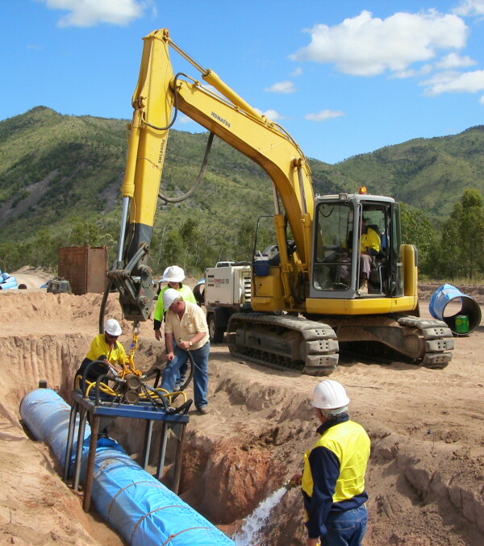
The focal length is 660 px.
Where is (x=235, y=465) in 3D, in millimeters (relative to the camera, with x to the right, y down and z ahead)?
(-79, 2221, 7582)

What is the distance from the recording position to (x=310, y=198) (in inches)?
471

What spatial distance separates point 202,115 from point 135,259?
3.06 m

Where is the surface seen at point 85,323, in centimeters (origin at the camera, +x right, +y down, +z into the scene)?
(-488, 156, 2058)

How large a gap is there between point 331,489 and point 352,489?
0.29 meters

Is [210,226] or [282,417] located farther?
[210,226]

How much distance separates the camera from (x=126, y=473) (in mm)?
7207

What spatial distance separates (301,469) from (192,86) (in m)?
6.12

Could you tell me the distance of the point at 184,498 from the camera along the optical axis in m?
8.12

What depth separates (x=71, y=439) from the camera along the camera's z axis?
8203 mm

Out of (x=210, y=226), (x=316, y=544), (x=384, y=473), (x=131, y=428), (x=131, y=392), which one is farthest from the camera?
(x=210, y=226)

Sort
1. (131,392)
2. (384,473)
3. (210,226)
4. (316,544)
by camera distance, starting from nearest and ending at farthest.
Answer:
(316,544), (384,473), (131,392), (210,226)

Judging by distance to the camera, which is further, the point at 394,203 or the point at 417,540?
the point at 394,203

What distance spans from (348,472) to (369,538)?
1942 mm

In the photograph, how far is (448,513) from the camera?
5.39 metres

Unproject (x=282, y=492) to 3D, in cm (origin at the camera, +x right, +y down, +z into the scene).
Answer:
(40, 216, 648)

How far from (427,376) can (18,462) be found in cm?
655

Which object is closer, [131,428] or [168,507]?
[168,507]

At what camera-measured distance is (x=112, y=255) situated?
3622 cm

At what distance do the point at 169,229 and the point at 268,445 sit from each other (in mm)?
50341

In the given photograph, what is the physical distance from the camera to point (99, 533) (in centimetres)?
665

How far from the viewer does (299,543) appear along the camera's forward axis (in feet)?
19.4

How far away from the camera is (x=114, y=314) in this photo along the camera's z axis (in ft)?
64.8
